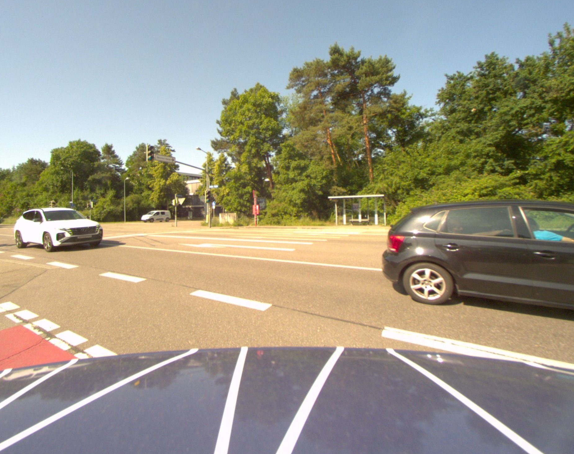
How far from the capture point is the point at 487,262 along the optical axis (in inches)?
153

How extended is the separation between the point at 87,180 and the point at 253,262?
182 feet

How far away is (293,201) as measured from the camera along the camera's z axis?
2839cm

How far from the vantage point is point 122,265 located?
24.3 ft

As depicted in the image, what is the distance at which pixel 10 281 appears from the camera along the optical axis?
19.3 ft

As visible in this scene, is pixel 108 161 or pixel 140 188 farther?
pixel 140 188

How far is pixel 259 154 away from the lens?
30.3m

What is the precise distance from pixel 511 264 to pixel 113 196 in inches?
2048

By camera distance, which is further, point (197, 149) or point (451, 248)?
point (197, 149)

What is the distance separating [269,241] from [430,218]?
324 inches

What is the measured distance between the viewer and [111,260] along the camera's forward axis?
26.9 ft

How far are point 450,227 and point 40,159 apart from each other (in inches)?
3019

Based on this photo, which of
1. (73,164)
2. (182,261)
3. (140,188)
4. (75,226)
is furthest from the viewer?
(140,188)

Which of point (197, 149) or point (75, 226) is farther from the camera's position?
point (197, 149)

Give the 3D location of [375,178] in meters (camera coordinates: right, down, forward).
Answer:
(8.89, -5.18, 31.14)

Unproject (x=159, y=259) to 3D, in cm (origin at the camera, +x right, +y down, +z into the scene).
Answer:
(-403, 101, 840)

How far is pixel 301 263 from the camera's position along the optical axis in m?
7.63

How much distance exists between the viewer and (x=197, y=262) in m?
7.89

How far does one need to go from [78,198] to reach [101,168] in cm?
1228

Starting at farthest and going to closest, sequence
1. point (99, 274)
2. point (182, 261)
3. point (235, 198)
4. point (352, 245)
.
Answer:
1. point (235, 198)
2. point (182, 261)
3. point (99, 274)
4. point (352, 245)

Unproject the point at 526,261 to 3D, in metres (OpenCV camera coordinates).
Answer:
(2.71, 0.38, 3.80)

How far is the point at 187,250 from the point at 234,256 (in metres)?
2.29

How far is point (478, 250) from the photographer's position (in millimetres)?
4253
